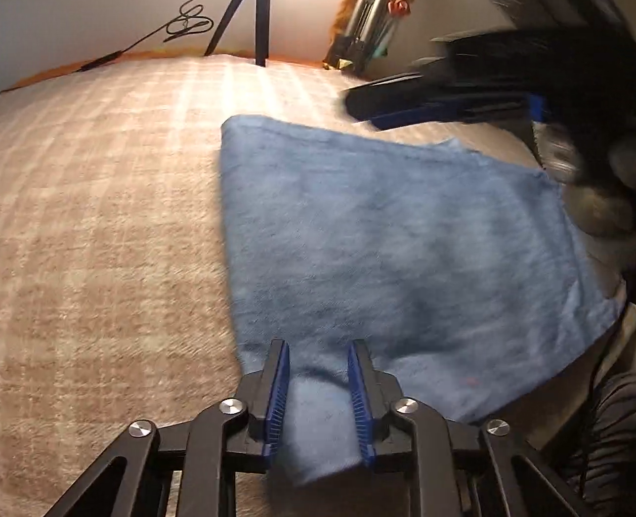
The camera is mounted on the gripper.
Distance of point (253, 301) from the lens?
roughly 14.0 cm

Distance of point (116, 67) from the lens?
roughly 30.0 cm

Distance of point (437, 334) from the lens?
roughly 16.0 cm

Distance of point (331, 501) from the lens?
roughly 10.4 cm

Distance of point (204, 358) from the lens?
roughly 13.1 cm

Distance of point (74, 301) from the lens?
roughly 12.3 cm

